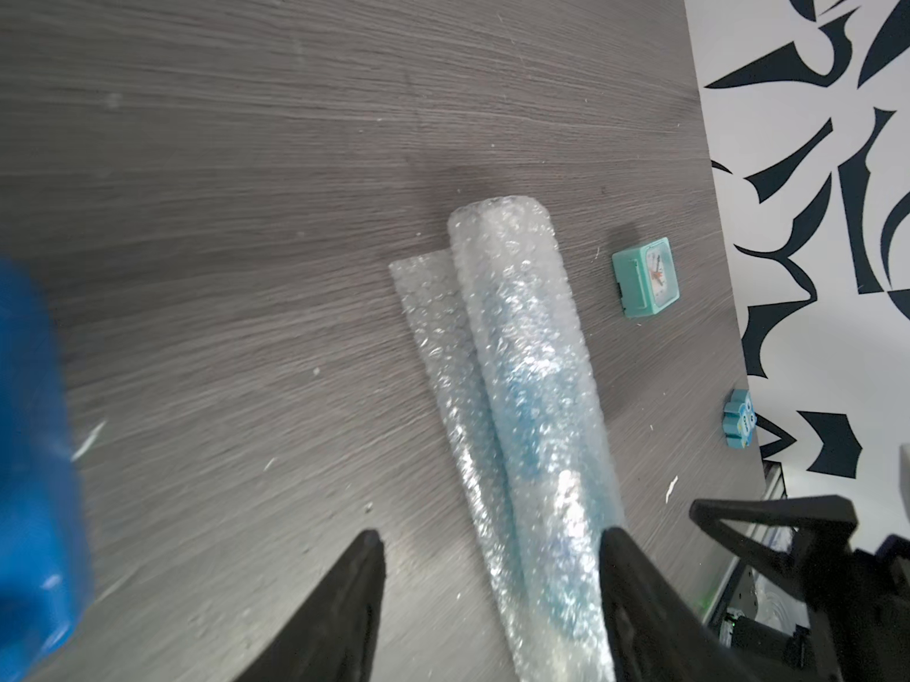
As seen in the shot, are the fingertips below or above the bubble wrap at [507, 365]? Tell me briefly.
The fingertips appear below the bubble wrap at [507, 365] in the shot.
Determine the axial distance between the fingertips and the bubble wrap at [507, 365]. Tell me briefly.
About 118mm along the axis.
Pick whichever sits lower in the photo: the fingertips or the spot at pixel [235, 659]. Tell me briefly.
In the photo, the spot at pixel [235, 659] appears lower than the fingertips.
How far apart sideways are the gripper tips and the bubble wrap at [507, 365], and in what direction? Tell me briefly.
About 14mm to the right, I think.
